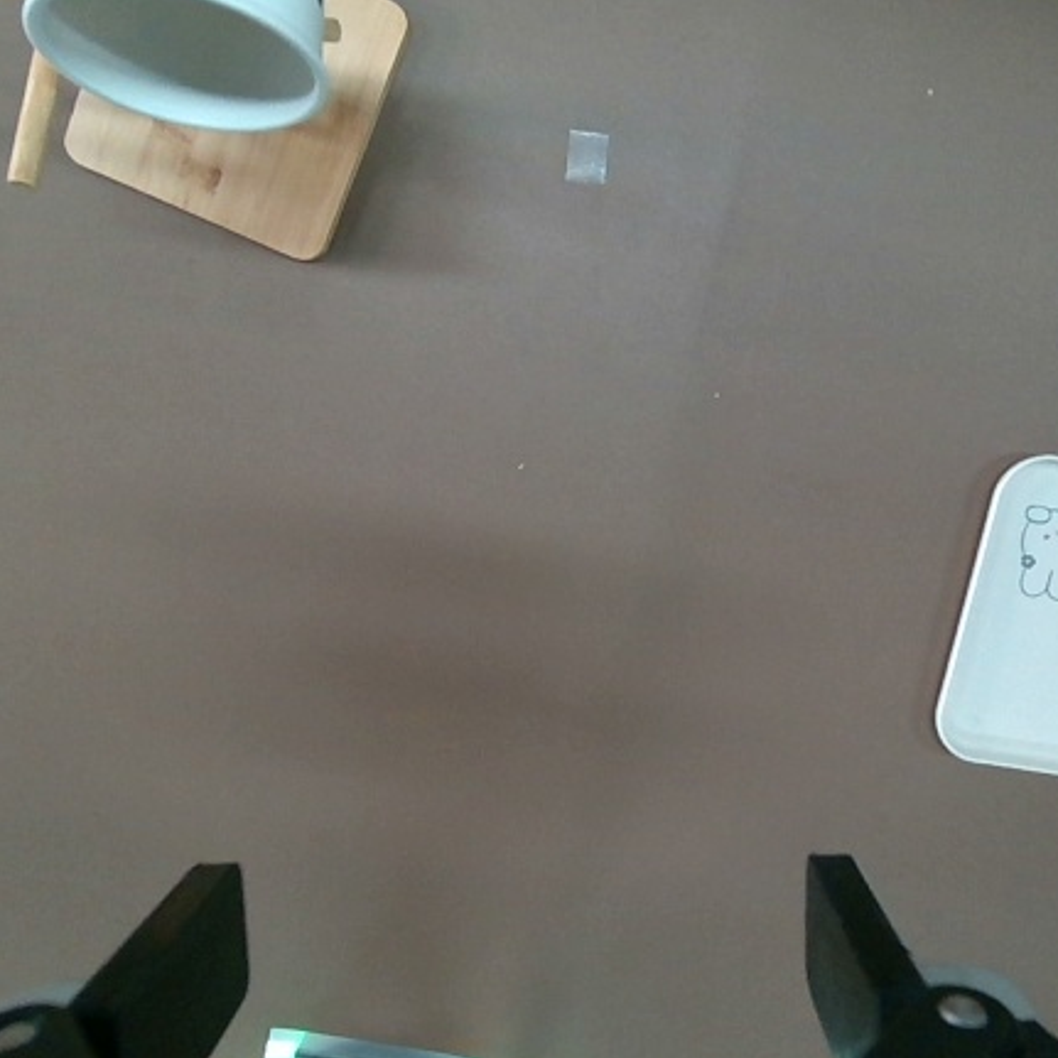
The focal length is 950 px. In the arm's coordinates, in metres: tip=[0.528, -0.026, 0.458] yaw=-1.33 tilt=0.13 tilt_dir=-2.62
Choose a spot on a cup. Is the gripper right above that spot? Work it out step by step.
Cup: at (182, 18)
Where the gripper would land: (550, 465)
Error right in the picture: about -0.117 m
Error up in the picture: about 0.196 m
Picture right, in the arm's axes = (cos(yaw), sin(yaw)) = (cos(-1.33), sin(-1.33)) = (0.238, -0.971)
Picture up, in the arm's axes = (-sin(yaw), cos(yaw)) = (0.971, 0.238)
Move = error right * picture right + error up * picture up = -0.117 * (0.238, -0.971) + 0.196 * (0.971, 0.238) = (0.162, 0.160) m
New position = tip + move = (0.528, -0.026) + (0.162, 0.160) = (0.690, 0.134) m
Length of the move = sqrt(0.162^2 + 0.160^2) = 0.228 m
Lined up (within 0.02 m)? 0.228 >= 0.02, so no
